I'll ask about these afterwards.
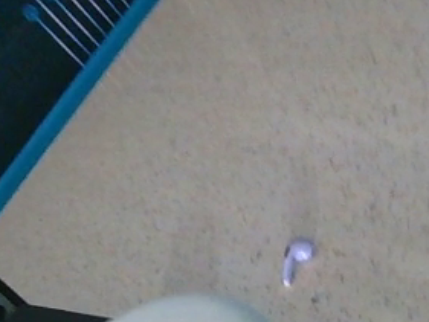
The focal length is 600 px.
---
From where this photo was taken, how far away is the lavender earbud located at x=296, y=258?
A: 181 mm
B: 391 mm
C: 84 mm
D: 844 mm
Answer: B
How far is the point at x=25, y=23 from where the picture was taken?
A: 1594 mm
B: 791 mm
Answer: B
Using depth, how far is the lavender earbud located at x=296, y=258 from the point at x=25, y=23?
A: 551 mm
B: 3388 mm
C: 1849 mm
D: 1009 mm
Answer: A
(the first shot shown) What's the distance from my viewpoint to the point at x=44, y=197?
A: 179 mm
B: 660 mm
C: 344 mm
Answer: B
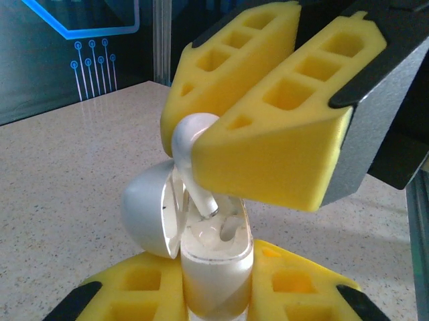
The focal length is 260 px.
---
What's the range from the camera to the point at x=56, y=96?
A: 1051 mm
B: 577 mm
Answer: B
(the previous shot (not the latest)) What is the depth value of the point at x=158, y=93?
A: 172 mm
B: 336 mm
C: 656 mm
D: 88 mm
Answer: C
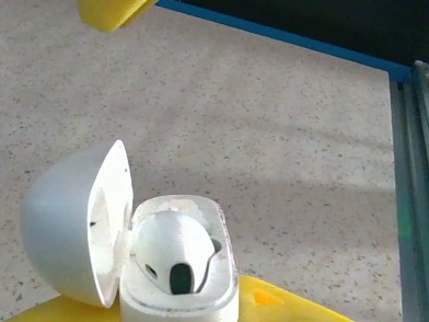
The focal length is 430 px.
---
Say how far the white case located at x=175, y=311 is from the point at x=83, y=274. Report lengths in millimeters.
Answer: 14 mm
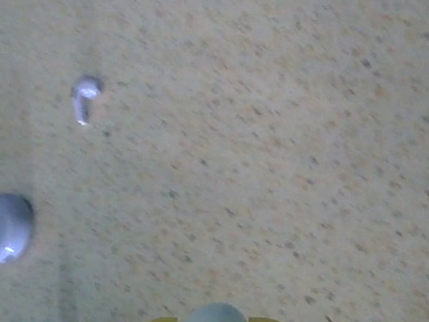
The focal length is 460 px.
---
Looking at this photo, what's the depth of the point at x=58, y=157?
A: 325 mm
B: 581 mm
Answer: A
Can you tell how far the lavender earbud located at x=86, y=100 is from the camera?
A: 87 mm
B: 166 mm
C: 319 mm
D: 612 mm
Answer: C
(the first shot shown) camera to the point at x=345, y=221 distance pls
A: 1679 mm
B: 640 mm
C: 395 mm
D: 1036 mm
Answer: C
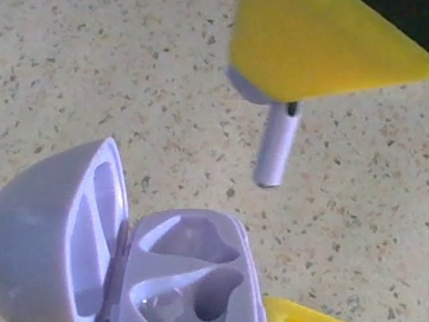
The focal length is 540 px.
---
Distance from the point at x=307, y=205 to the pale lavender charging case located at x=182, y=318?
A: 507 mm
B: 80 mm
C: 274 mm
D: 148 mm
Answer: D
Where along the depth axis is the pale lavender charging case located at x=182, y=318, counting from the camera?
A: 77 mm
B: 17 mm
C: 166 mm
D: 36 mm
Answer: A
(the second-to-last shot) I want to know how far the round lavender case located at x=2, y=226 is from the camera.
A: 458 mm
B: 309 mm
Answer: B
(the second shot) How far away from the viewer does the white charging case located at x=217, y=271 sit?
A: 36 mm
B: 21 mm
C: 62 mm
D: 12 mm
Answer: C
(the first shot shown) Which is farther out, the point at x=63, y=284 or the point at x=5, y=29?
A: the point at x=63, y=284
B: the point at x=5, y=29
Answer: B
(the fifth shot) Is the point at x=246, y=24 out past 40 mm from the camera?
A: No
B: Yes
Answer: B
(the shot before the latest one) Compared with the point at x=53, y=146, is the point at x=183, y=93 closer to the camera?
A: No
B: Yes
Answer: B
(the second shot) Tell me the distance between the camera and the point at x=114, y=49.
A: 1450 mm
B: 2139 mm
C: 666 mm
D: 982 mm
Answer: C
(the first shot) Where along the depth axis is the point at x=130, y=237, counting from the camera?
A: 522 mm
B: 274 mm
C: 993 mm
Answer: A
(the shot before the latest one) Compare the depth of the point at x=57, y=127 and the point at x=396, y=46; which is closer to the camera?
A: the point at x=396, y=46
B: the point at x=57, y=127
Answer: A
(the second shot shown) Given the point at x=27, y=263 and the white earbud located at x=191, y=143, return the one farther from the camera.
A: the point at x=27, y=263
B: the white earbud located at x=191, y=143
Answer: A
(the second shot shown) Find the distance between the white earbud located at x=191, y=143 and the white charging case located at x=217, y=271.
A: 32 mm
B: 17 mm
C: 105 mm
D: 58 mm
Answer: A
